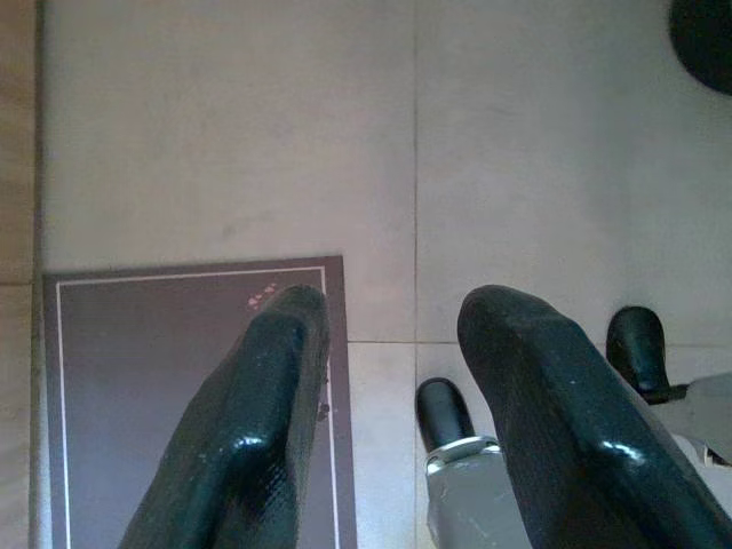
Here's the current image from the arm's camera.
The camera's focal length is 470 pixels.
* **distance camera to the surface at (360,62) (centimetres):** 68.8
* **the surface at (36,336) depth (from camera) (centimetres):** 70.6
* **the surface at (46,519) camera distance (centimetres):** 70.7
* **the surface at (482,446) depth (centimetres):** 31.2
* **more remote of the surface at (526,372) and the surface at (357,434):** surface at (357,434)
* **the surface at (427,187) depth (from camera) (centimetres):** 67.1
